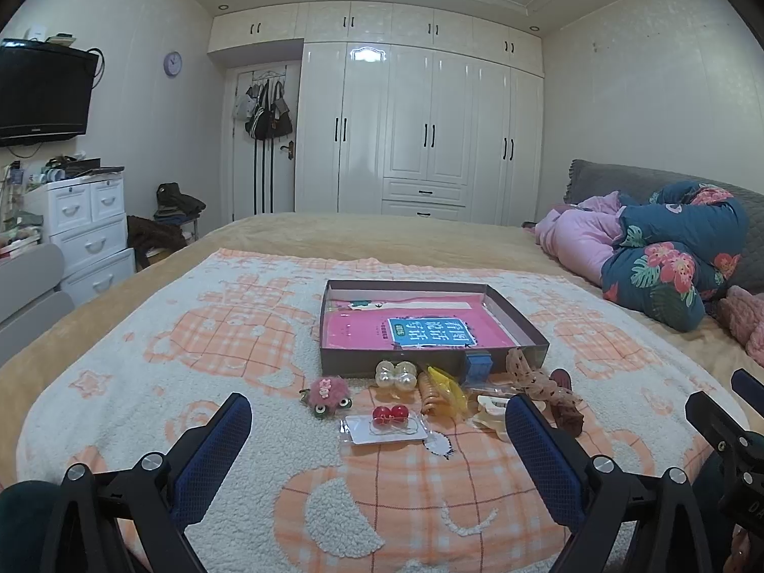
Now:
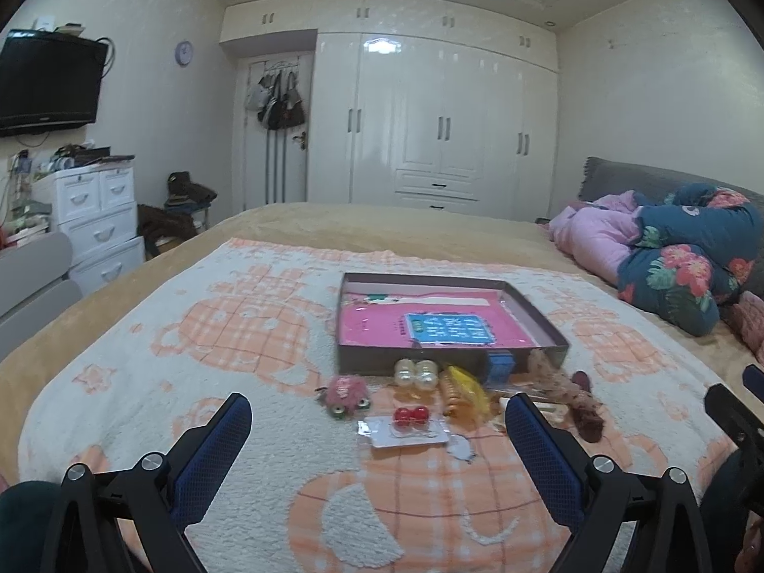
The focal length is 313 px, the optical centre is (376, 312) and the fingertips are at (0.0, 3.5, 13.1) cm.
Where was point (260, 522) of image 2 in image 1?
[247, 515]
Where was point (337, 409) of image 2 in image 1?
[319, 409]
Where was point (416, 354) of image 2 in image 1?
[397, 356]
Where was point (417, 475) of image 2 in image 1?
[397, 469]
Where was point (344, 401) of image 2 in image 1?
[326, 401]
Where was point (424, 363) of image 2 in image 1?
[403, 364]
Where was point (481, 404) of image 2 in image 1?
[459, 402]
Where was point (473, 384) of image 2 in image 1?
[451, 383]
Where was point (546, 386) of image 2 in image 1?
[524, 384]
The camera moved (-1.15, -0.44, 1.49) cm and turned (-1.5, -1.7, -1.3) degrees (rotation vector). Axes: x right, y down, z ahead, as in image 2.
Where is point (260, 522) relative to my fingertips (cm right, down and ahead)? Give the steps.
In image 1: (247, 515)
Lens distortion: significant, but it mostly cancels in the depth
Corrected for the turn = (247, 515) rotated by (1.5, 1.7, 1.3) degrees = (255, 498)
Parallax in y = 498 - 522 = -24 px
Pixels from centre = 498 - 312 = 186 px
Depth = (focal length * move down - pixels from centre * move ahead) / parallax = (313 * (-0.44) - 186 * 1.49) / (-24) = (-137.72 - 277.14) / (-24) = -414.86 / (-24) = 17.3 cm
Right of the camera: about -8.2 cm
Down from the camera: about 14.8 cm
From the fingertips = (right, down, depth) - fingertips = (-8.2, 14.8, 17.3) - (0.0, 3.5, 13.1) = (-8.2, 11.3, 4.2) cm
Between the fingers? no
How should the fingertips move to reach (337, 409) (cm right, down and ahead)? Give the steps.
In image 1: (319, 409)
Lens distortion: too large to triangulate
Estimated depth: about 27.0 cm
Right of the camera: about -3.4 cm
Down from the camera: about 8.7 cm
From the fingertips = (right, down, depth) - fingertips = (-3.4, 8.7, 27.0) - (0.0, 3.5, 13.1) = (-3.4, 5.2, 13.9) cm
Between the fingers? no
